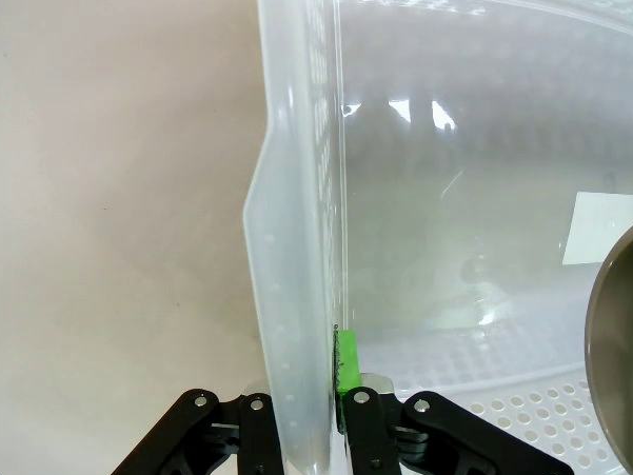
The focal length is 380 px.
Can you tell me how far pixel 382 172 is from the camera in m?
0.157

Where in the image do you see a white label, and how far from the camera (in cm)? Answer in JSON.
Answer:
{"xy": [601, 230], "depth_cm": 16.8}

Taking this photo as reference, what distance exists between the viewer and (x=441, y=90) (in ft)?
0.471

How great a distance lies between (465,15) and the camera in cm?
13.0

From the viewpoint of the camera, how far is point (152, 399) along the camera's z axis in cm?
19.9

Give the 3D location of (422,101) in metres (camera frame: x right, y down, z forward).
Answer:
(0.044, -0.056, 0.146)

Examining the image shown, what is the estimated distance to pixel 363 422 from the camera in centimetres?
8.7

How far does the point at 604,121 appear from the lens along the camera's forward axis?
146 millimetres

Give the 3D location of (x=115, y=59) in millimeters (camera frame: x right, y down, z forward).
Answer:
(-84, -75, 133)

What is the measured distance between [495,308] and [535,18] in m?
0.146

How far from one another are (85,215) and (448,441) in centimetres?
17.0

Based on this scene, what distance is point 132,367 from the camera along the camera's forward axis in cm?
18.9

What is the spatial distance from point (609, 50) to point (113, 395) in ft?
1.108

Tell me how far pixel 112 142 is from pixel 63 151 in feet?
0.089

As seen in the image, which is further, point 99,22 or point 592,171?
point 592,171

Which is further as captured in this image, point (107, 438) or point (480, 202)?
point (107, 438)

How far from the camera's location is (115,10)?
0.125 m
